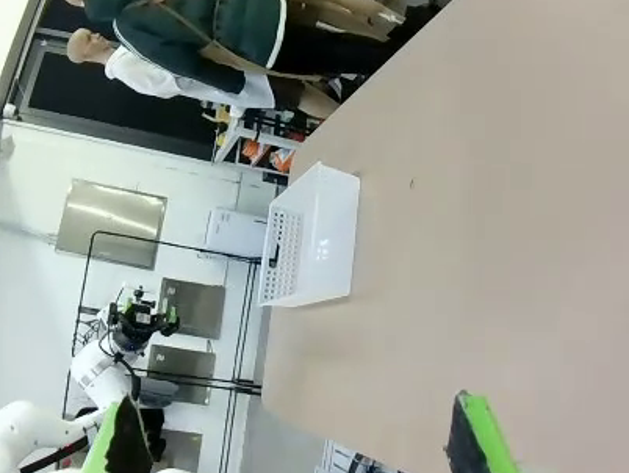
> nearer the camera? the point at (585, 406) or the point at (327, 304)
The point at (585, 406).
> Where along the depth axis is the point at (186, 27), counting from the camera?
79.4 inches.
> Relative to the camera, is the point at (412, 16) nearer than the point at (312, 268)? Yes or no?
No.
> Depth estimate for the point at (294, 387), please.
39.6 inches.
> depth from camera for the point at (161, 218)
172.3 inches.
